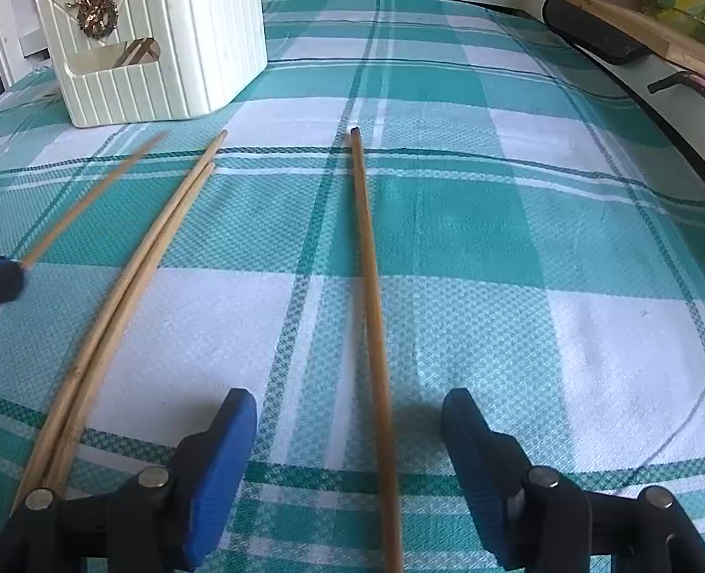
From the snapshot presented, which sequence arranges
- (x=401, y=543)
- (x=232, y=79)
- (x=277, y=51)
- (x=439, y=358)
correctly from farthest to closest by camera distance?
(x=277, y=51) → (x=232, y=79) → (x=439, y=358) → (x=401, y=543)

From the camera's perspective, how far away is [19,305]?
15.0 cm

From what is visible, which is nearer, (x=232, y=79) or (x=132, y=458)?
(x=132, y=458)

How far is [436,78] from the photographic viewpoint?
0.302 m

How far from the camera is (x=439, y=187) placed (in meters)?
0.199

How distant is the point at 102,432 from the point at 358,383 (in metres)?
0.090

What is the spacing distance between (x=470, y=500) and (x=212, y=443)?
61 millimetres

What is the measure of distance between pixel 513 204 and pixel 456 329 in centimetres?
8.4

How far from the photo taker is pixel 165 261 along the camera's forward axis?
0.551ft

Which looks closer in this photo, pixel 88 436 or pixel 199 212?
pixel 88 436

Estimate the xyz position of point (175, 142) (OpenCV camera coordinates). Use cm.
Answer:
(-11.6, -9.5, 24.1)

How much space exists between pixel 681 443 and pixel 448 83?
0.293m

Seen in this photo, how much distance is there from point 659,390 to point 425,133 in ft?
0.625

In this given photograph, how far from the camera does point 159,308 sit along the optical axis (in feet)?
0.494

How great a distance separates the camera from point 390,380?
0.430 ft

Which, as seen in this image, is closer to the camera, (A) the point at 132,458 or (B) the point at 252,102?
(A) the point at 132,458

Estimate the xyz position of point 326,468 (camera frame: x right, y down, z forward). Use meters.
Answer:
(-0.007, 0.053, 0.112)

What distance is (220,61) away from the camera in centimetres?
24.7

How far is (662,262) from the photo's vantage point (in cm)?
16.5

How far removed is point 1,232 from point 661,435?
35.3 centimetres

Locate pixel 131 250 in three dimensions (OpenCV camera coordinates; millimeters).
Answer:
(-103, -17, 173)

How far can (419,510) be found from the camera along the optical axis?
10.3cm

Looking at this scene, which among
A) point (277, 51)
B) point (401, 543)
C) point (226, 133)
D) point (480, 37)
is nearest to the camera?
point (401, 543)
